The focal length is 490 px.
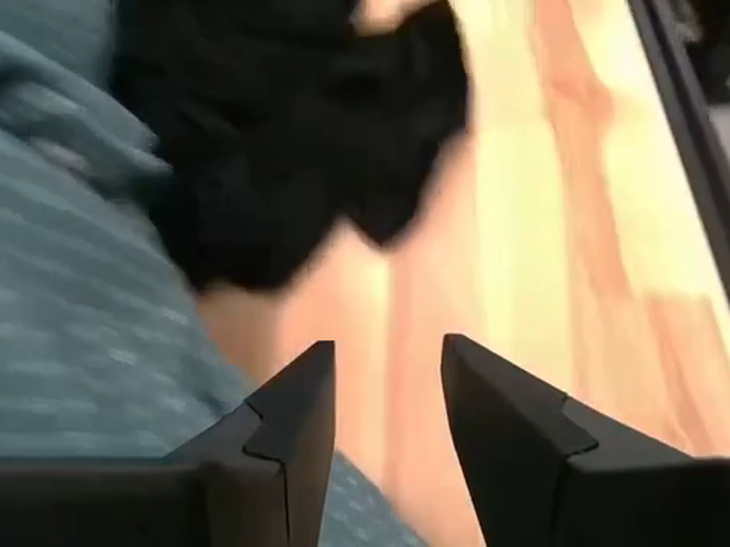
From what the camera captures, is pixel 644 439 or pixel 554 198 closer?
pixel 644 439

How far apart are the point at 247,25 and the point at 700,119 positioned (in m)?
0.246

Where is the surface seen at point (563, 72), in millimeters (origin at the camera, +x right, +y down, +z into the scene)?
(116, -118, 291)

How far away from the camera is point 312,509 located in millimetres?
76

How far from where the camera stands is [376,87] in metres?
0.275

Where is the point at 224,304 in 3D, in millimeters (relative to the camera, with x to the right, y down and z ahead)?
(-70, 15, 242)

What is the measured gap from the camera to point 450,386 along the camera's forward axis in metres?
0.102

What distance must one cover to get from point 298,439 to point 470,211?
20.2 cm

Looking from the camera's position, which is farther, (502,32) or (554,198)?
(502,32)

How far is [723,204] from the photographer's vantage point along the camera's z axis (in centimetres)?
23.3

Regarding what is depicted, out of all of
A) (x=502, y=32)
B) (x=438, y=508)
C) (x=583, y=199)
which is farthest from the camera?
(x=502, y=32)

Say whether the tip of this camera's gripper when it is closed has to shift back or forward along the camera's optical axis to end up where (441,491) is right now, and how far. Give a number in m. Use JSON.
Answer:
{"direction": "forward", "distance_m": 0.077}

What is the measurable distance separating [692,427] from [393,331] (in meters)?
0.120

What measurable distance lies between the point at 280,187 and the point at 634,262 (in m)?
0.171

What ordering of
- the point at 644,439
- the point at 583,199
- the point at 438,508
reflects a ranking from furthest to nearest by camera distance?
the point at 583,199 > the point at 438,508 > the point at 644,439

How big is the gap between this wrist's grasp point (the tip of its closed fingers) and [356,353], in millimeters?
111

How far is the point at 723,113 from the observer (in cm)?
47.3

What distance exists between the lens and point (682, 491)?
0.042 meters

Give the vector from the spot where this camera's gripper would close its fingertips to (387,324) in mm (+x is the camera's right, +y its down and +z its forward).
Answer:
(4, 3, 115)

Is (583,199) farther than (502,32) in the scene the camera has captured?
No

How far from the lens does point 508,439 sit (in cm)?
7.5

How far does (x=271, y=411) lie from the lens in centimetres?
7.0

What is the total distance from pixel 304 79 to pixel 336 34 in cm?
4.8

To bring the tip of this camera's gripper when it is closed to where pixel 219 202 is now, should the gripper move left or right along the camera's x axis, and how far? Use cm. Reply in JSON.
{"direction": "left", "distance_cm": 7.7}

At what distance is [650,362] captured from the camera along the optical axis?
0.200 metres

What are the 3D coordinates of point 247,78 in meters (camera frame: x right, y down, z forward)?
(-0.062, -0.102, 0.255)

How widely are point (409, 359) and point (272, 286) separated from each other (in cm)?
7.5
